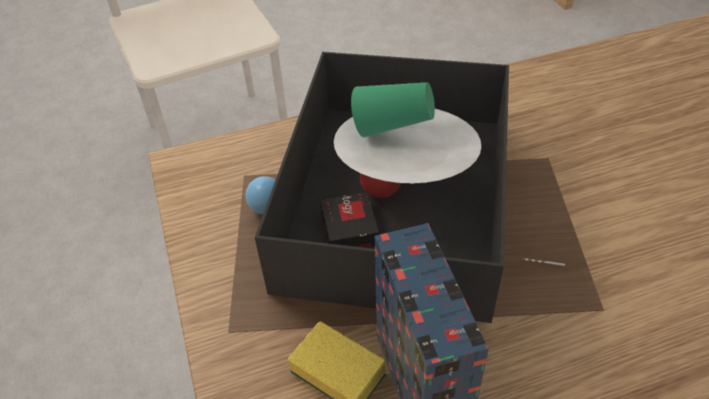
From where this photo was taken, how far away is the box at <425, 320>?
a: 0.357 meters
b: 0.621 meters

b

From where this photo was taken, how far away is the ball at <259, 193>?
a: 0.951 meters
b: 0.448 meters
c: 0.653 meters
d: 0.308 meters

a

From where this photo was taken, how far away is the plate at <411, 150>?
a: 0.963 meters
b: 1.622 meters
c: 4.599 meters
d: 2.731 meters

a

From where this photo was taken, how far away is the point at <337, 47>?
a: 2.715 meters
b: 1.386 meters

a

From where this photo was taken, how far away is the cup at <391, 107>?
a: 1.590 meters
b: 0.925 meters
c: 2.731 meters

b

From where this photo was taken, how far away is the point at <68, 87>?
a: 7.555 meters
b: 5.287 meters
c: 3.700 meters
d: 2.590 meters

d

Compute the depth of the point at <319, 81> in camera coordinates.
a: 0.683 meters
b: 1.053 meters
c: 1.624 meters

b

